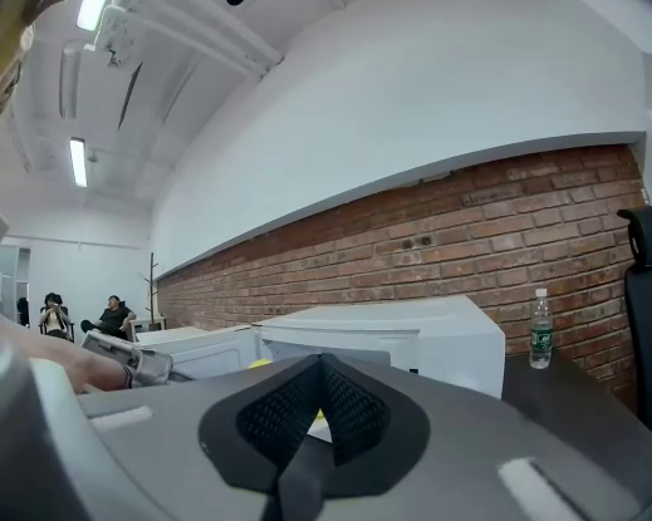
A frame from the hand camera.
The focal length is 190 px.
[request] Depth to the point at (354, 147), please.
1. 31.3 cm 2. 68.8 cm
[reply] 2
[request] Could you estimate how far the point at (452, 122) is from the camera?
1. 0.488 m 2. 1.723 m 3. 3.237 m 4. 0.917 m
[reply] 1
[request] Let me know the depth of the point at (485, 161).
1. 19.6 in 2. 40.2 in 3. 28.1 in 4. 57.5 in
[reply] 1
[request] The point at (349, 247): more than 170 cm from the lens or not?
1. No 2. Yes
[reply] 1
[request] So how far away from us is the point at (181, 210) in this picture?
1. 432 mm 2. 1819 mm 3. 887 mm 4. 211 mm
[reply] 2
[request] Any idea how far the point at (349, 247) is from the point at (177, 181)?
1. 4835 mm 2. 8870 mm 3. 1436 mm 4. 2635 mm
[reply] 4
